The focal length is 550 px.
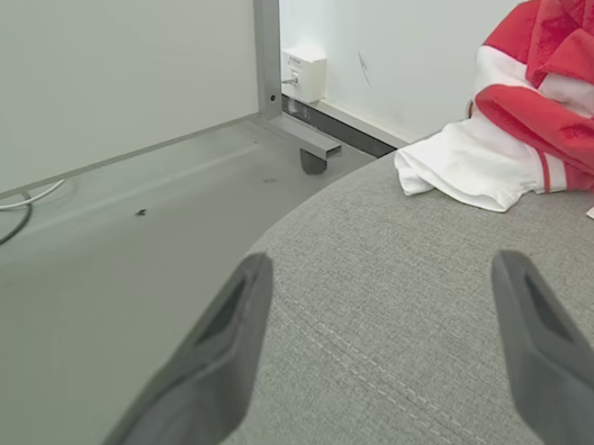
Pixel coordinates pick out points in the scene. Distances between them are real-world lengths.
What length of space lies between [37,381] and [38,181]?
0.313 meters

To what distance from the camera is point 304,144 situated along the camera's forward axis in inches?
39.50

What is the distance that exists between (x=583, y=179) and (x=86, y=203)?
0.839m

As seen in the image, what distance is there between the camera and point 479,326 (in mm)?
254

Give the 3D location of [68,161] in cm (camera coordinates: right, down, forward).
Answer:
(-32.6, -8.7, 84.1)

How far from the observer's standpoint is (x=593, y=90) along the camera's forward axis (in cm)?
28.3

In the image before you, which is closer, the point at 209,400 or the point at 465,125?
the point at 209,400

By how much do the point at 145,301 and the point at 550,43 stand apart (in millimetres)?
603

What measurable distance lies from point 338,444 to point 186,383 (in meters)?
0.199

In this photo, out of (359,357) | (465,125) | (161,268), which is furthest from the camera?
(161,268)

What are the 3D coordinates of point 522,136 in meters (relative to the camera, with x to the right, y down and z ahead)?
(0.137, -0.053, 0.322)

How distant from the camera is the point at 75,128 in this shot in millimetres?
826

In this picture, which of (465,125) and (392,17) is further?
(392,17)

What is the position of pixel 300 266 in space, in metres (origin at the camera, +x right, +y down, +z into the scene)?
(0.003, 0.026, 0.317)

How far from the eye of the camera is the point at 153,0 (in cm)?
81.3

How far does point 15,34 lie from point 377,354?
2.205ft

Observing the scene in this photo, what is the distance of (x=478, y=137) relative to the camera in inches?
13.57

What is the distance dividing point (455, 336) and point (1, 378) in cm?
57.4

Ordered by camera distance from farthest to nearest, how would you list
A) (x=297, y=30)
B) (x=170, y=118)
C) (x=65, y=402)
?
(x=297, y=30) → (x=170, y=118) → (x=65, y=402)

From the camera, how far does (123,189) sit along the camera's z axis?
3.322 ft

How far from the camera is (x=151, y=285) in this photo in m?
0.781

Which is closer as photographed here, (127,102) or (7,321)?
(7,321)

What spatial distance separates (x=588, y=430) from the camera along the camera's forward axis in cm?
6.4
